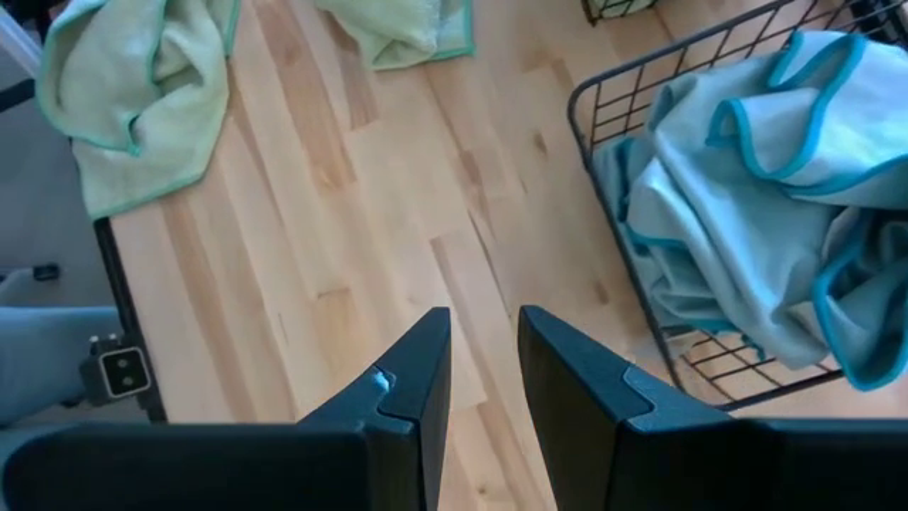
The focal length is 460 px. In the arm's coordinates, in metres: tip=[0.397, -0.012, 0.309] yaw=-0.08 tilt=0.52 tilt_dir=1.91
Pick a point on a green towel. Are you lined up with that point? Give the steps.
Green towel: at (407, 33)
Where the gripper would land: (541, 313)
Offset right in the picture ≈ -0.110 m
Offset up in the picture ≈ 0.242 m
Picture right, in the arm's axes = (cos(yaw), sin(yaw)) = (cos(-0.08), sin(-0.08)) = (0.997, -0.080)
Picture up, in the arm's axes = (-sin(yaw), cos(yaw)) = (0.080, 0.997)
Move = offset right * picture right + offset up * picture up = -0.110 * (0.997, -0.080) + 0.242 * (0.080, 0.997) = (-0.090, 0.250) m
Target = tip + move = (0.397, -0.012) + (-0.090, 0.250) = (0.307, 0.238) m
Length of the move = sqrt((-0.090)^2 + 0.250^2) = 0.266 m
Lined up (within 0.02 m)? 0.266 >= 0.02, so no
